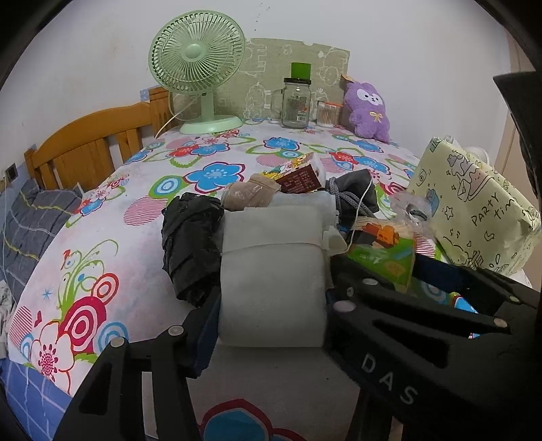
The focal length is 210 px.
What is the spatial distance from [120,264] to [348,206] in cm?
20.2

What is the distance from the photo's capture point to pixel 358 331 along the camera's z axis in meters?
0.06

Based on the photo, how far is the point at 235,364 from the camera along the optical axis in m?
0.10

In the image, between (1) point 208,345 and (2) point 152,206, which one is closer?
(1) point 208,345

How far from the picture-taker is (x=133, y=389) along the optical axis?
46 millimetres

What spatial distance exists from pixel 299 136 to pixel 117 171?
395mm

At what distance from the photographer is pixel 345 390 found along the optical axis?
88mm

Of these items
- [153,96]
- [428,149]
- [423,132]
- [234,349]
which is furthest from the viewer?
[423,132]

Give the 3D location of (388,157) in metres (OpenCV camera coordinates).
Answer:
(0.258, -0.177, 0.391)

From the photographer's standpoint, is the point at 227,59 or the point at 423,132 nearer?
the point at 227,59

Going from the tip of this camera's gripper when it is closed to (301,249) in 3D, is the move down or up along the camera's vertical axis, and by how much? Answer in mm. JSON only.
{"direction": "up", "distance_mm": 27}

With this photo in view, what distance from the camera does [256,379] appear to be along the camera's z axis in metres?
0.09

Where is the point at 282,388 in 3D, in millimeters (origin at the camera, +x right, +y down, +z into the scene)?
(5, 81, 90)

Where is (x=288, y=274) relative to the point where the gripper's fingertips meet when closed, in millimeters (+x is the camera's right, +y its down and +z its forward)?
(9, -15, -20)

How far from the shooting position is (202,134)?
0.44 meters

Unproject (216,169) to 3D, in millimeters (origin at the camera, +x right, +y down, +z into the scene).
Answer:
(-81, -96, 280)

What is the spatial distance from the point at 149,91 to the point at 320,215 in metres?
0.69

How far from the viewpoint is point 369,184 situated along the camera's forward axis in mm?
160

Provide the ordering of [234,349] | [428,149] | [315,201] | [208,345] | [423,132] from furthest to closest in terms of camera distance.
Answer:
[423,132]
[428,149]
[315,201]
[234,349]
[208,345]

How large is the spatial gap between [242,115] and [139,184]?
1.546ft

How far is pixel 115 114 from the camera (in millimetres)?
469

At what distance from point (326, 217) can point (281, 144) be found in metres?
0.28

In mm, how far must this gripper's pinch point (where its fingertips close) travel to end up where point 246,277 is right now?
28

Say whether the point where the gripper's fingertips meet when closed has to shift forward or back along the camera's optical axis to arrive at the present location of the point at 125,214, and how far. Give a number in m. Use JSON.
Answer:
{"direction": "forward", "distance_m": 0.066}

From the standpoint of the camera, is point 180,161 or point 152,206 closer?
point 152,206

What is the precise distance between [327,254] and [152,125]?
69.3 centimetres

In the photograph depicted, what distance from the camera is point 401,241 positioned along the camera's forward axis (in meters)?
0.13
